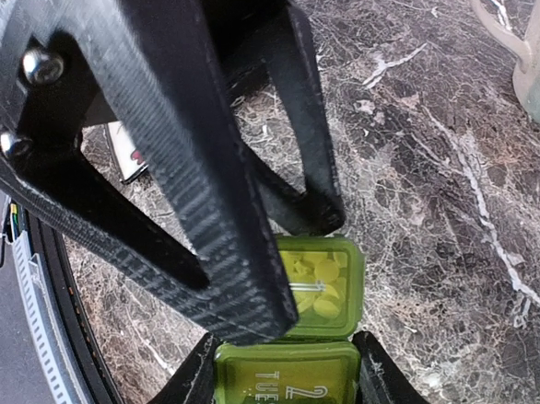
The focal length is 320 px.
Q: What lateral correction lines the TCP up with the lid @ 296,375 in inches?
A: 0.1 inches right.
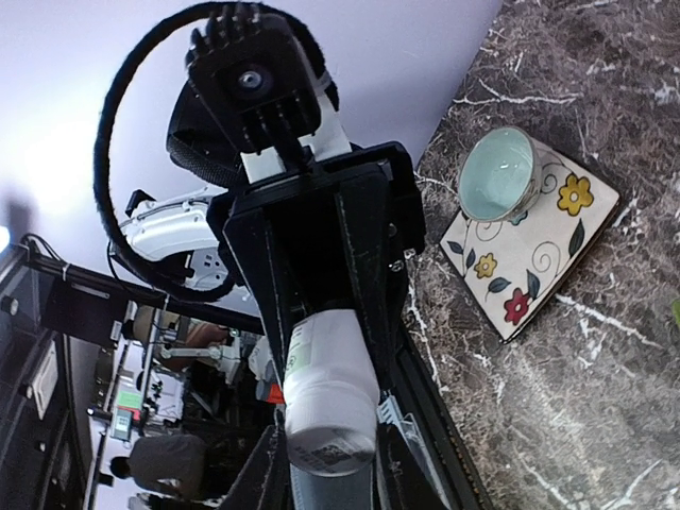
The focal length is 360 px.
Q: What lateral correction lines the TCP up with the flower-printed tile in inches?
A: 8.5 inches right.
